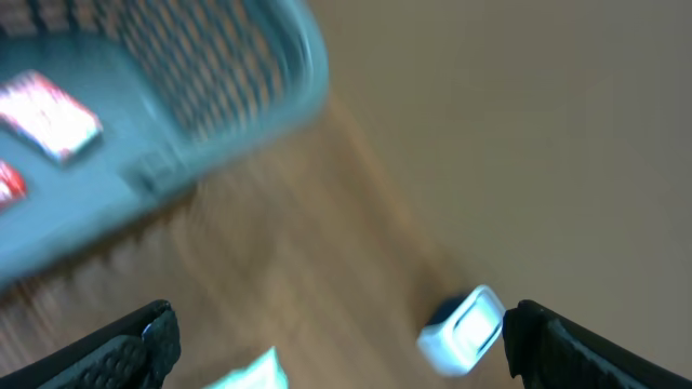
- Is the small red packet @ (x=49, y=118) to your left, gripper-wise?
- yes
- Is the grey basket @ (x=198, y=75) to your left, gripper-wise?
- yes
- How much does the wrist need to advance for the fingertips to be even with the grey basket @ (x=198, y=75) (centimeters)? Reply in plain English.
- For the fingertips to be even with the grey basket @ (x=198, y=75), the arm must advance 32 centimeters.
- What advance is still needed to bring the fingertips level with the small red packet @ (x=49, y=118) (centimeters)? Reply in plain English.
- Projected onto the approach axis, the distance from the fingertips to the small red packet @ (x=49, y=118) comes to 28 centimeters.
